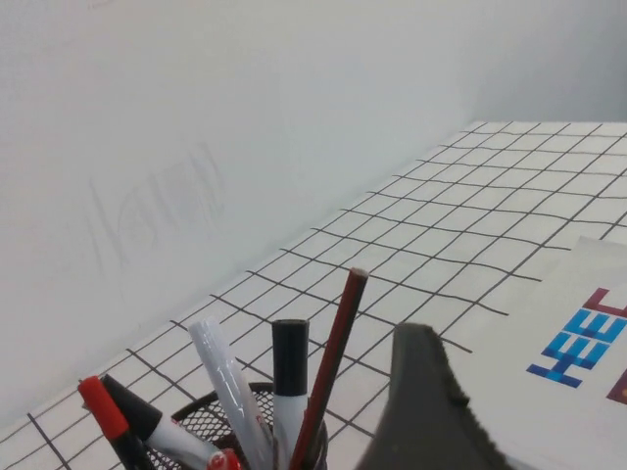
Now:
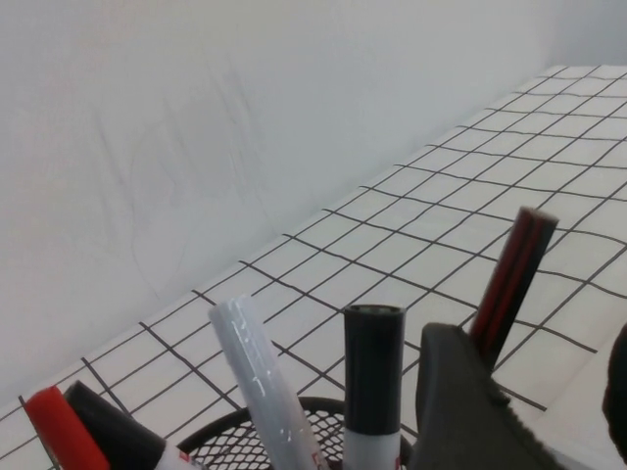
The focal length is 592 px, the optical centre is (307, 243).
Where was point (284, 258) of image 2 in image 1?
[247, 291]
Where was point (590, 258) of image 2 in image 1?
[480, 285]
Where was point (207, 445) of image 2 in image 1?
[188, 417]
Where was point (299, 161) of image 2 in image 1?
[258, 209]
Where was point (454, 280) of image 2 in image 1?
[380, 304]
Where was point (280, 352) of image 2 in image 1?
[244, 366]
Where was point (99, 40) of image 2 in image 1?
[93, 122]
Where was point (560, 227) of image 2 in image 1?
[461, 261]
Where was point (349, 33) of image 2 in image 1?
[297, 105]
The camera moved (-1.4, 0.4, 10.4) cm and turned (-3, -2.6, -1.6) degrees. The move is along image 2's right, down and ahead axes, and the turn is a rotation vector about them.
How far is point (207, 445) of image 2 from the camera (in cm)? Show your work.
Match in image 1: (188, 417)
Lens distortion: small
With the camera's turn undone = (188, 417) rotated by (3, 2.6, 1.6) degrees = (213, 380)
Shift in y = 380 - 445 = -65 px
Pixels from centre = 380 - 243 = 137 px
Depth = (focal length * move down - pixels from centre * move ahead) / shift = (592 * 0.4 - 137 * 10.4) / (-65) = (236.8 - 1424.8) / (-65) = -1188 / (-65) = 18.3 cm
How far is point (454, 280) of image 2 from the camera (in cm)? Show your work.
Match in image 1: (380, 304)
Lens distortion: small
With the camera's turn undone = (380, 304) rotated by (3, 2.6, 1.6) degrees = (406, 276)
Shift in x = 406 - 454 = -48 px
Pixels from centre = 406 - 307 = 99 px
Depth = (focal length * move right - pixels from centre * move ahead) / shift = (592 * (-1.4) - 99 * 10.4) / (-48) = (-828.8 - 1029.6) / (-48) = -1858.4 / (-48) = 38.7 cm
